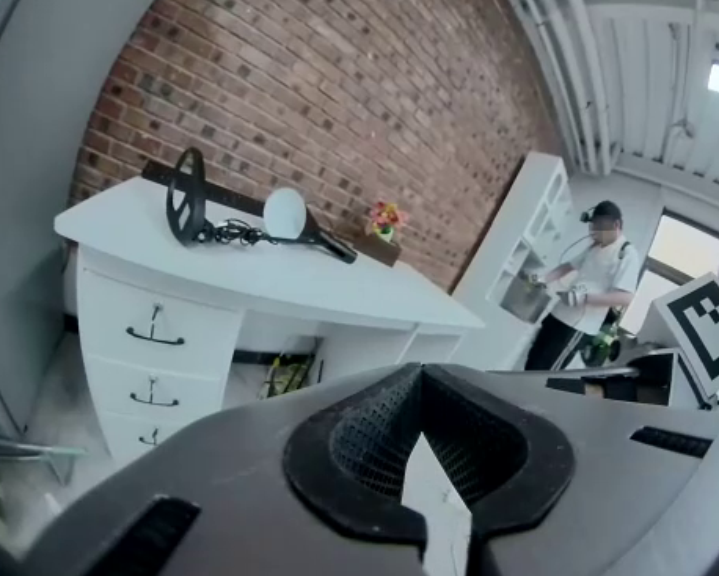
[request] In terms of distance to the camera, which is greater: the spot at pixel (197,283) or the spot at pixel (314,126)?
[reply] spot at pixel (314,126)
[request] If I'm looking through this camera, how far away is the spot at pixel (476,228)? [centimetres]
[reply] 151.4
[request] The spot at pixel (459,93) and the spot at pixel (261,142): which of them is farther from the lens?
[reply] spot at pixel (459,93)
[request] Estimate how far the spot at pixel (448,352) lies from the spot at pixel (459,93) in the physical scene. [centimetres]
[reply] 129.4
[request] What distance separates the spot at pixel (448,352) from the camera? [centimetres]
[reply] 96.7
[request] What is the Euclidean distance between the spot at pixel (261,142) and the spot at pixel (512,336)? [centimetres]
[reply] 165.4
[request] From the camera, how far is the spot at pixel (512,336)? [centimetres]
[reply] 130.2
